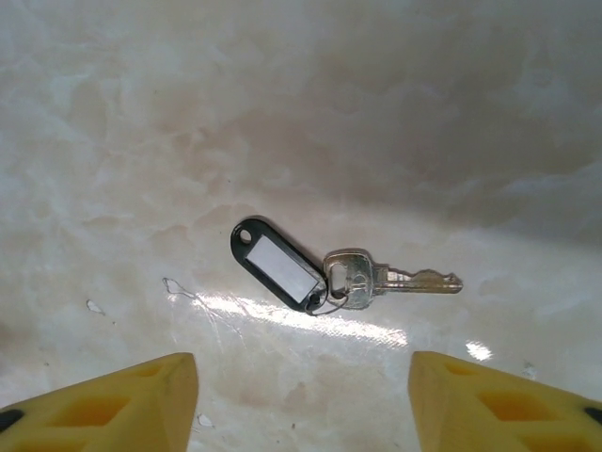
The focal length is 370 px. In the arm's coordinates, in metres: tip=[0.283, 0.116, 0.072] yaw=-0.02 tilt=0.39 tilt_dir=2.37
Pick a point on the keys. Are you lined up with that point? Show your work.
Keys: at (350, 280)
Going straight down, the gripper lands at: (345, 288)
Gap right in the picture: about 0.002 m
Gap up in the picture: about 0.004 m
Picture right, in the arm's axes = (cos(yaw), sin(yaw)) = (cos(-0.02), sin(-0.02)) = (1.000, -0.020)
Picture up, in the arm's axes = (-sin(yaw), cos(yaw)) = (0.020, 1.000)
Move = gap right * picture right + gap up * picture up = 0.002 * (1.000, -0.020) + 0.004 * (0.020, 1.000) = (0.002, 0.004) m
New position = tip + move = (0.283, 0.116) + (0.002, 0.004) = (0.285, 0.120) m
Distance to move = sqrt(0.002^2 + 0.004^2) = 0.004 m
Lined up (within 0.02 m)? 0.004 < 0.02, so yes
